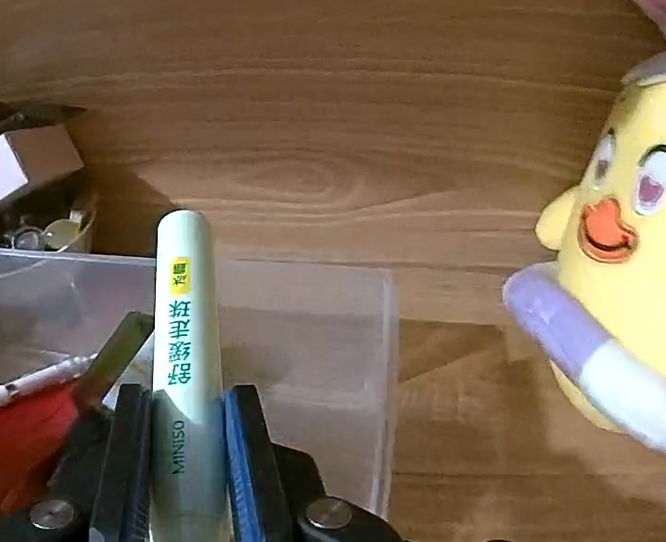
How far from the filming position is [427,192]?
0.352 metres

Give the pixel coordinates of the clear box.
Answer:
(378, 354)

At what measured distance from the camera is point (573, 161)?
32.9 centimetres

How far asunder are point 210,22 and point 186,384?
248mm

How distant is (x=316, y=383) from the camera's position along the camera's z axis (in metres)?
0.294

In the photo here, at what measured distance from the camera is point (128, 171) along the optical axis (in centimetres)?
35.7

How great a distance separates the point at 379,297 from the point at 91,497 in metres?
0.191

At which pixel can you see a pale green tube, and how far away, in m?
(185, 389), 0.115 m

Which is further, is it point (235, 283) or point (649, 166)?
point (235, 283)

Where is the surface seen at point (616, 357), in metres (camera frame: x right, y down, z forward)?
(0.116, 0.034, 0.209)

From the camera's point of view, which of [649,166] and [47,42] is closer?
[649,166]

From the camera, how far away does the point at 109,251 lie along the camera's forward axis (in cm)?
39.2

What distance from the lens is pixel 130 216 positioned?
1.234 feet

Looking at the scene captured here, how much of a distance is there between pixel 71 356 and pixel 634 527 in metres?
0.319

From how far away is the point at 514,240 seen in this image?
1.199ft

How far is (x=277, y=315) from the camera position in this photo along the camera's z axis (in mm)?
270

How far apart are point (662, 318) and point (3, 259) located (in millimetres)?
318

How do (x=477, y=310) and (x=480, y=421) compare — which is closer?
(x=480, y=421)

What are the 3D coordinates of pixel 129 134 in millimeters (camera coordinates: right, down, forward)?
(-127, -88, 341)
